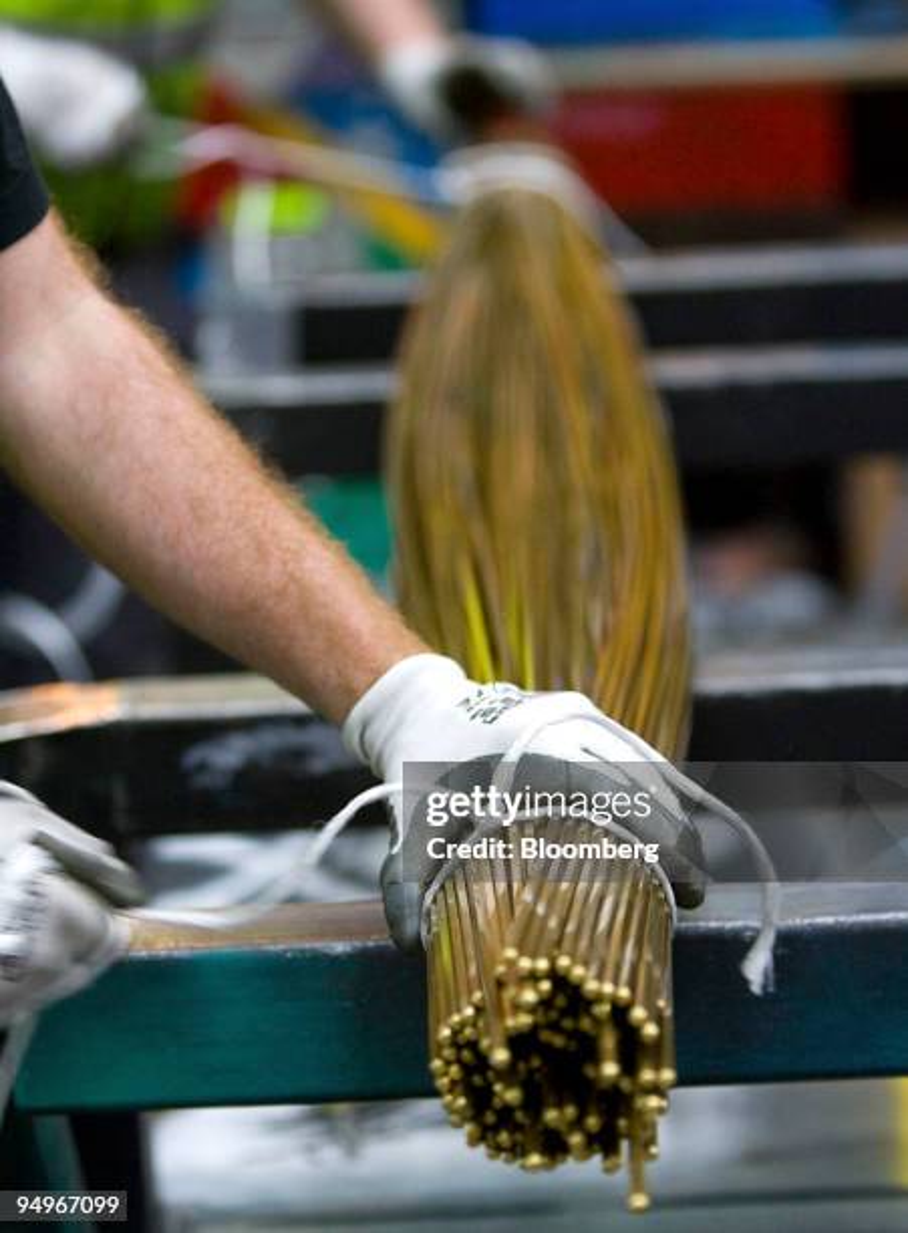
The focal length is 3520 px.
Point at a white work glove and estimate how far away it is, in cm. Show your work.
Position in the image: (474, 756)
Opposite edges: (345, 736), (679, 804)
Apparent size = √((679 - 345)² + (804 - 736)²) = 341 px
Actual size ≈ 17.8 cm
Depth = focal length × actual size / apparent size = 3520 × 17.8 / 341 = 183.7 cm
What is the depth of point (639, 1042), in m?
1.67
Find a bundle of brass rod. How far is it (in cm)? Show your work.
Position in the image: (542, 615)
Opposite edges: (518, 188), (566, 1155)
Apparent size = √((566 - 518)² + (1155 - 188)²) = 968 px
Actual size ≈ 66.2 cm
Depth = focal length × actual size / apparent size = 3520 × 66.2 / 968 = 240.7 cm
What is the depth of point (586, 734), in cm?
183.1
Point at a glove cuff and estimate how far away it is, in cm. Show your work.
Position in the image: (399, 710)
Opposite edges: (357, 756), (445, 657)
Apparent size = √((445 - 357)² + (756 - 657)²) = 132 px
Actual size ≈ 7.2 cm
Depth = focal length × actual size / apparent size = 3520 × 7.2 / 132 = 192.0 cm
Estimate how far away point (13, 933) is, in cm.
171.6
